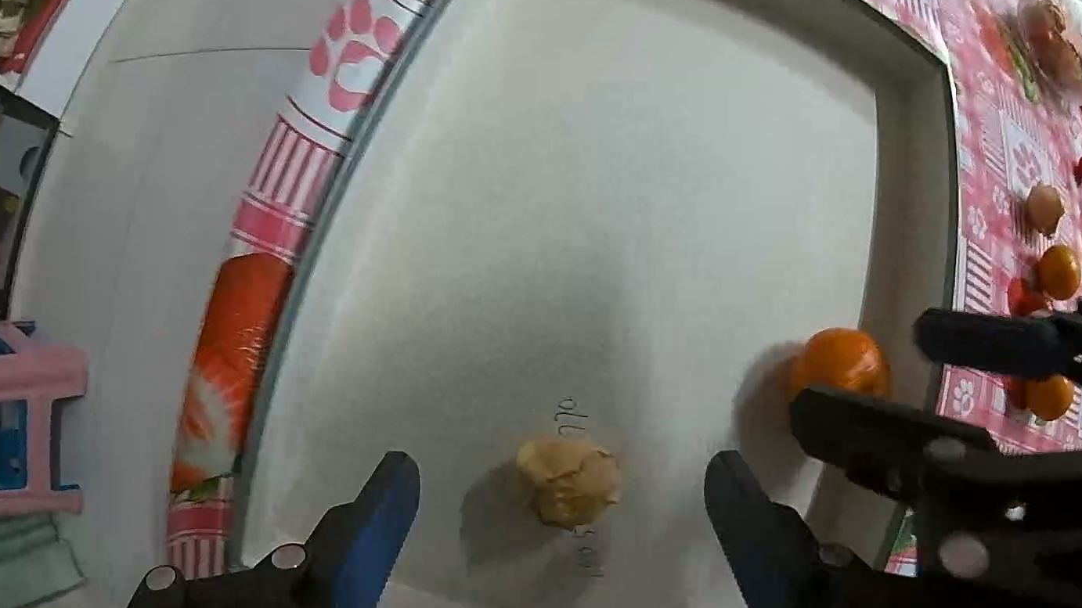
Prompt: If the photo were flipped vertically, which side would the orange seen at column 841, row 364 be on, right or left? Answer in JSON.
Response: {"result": "right"}

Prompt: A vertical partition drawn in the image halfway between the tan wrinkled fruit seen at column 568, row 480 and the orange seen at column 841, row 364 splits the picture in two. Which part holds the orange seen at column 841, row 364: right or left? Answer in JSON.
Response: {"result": "right"}

